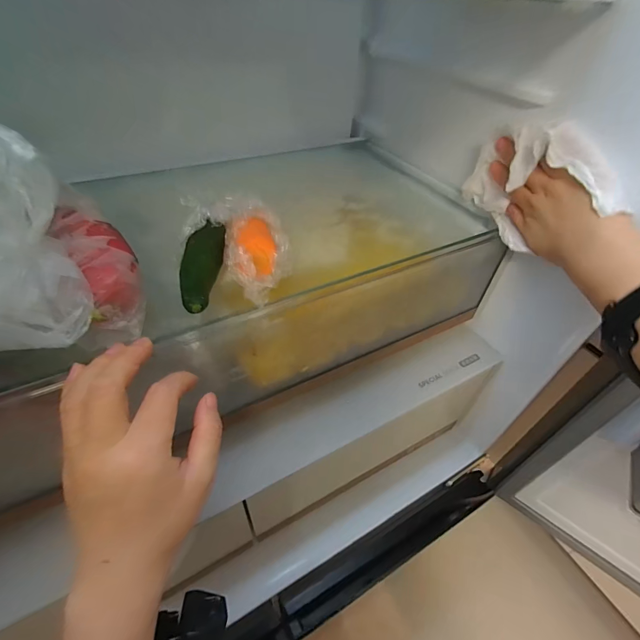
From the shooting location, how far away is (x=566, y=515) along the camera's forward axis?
50.9 cm

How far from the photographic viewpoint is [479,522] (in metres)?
1.36

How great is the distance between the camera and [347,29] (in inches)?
19.35

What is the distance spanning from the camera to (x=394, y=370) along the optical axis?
17.78 inches

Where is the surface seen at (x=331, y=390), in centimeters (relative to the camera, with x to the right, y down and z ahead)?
(1.4, 8.5, 42.1)

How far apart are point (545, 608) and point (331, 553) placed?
1194mm

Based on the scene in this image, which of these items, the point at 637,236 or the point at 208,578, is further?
the point at 208,578

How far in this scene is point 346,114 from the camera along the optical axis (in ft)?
1.84

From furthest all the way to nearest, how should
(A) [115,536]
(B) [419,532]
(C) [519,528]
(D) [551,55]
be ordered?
(C) [519,528], (B) [419,532], (D) [551,55], (A) [115,536]

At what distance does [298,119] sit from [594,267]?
432 millimetres

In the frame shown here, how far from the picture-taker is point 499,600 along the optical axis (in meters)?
1.25

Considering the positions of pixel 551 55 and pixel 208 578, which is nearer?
pixel 551 55

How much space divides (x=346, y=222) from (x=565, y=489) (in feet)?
1.64

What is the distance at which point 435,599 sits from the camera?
1.30 metres

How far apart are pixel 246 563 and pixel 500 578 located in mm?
1281

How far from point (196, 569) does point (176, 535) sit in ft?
0.85

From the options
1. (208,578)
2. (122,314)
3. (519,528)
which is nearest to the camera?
(122,314)

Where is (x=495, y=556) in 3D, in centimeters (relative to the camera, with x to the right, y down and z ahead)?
(65.5, 88.3, 130.5)

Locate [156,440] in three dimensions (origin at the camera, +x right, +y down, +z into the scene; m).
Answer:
(-0.096, 0.071, 0.206)

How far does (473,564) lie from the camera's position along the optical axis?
1317mm

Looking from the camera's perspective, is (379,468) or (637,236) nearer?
(637,236)

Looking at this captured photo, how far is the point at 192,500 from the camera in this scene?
0.22 m

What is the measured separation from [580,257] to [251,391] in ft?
1.05
